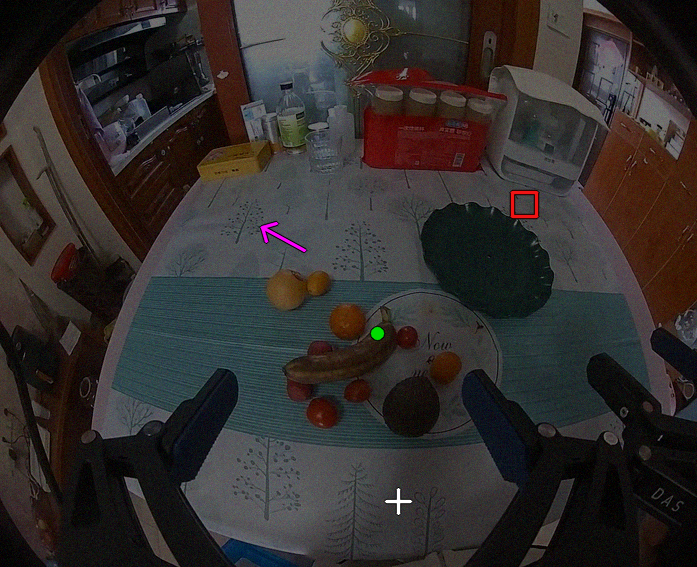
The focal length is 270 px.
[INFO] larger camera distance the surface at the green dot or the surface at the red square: The surface at the red square
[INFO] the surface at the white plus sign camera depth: 23.0 centimeters
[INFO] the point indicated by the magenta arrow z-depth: 47.1 centimeters
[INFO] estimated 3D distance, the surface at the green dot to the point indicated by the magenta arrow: 30.3 centimeters
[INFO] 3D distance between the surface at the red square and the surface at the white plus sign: 62.0 centimeters
